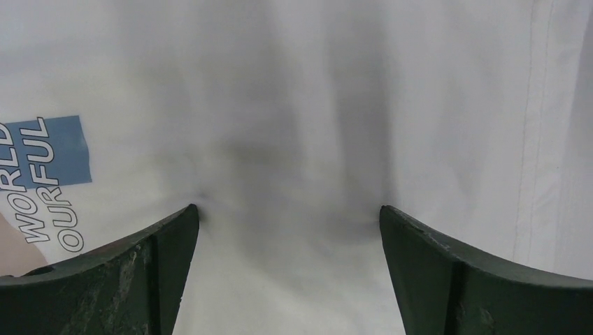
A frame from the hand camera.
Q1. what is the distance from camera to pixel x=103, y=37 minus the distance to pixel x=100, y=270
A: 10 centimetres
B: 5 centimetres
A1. B

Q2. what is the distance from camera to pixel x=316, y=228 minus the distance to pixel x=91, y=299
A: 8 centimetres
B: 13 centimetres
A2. A

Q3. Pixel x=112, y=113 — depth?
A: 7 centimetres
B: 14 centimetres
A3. B

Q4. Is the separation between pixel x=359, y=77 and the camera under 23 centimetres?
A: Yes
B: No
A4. A

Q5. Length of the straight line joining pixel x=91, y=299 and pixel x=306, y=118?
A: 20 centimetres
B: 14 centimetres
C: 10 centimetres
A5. C

